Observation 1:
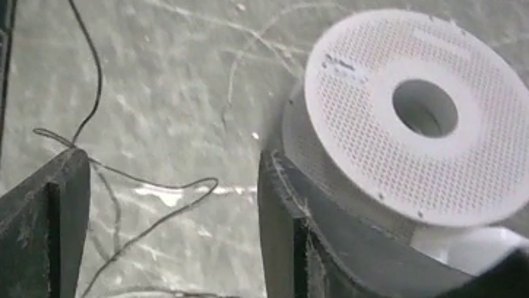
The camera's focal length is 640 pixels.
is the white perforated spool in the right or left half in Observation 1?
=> Right
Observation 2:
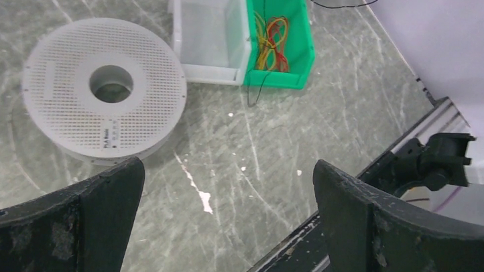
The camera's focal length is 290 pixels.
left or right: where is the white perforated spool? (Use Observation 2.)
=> Left
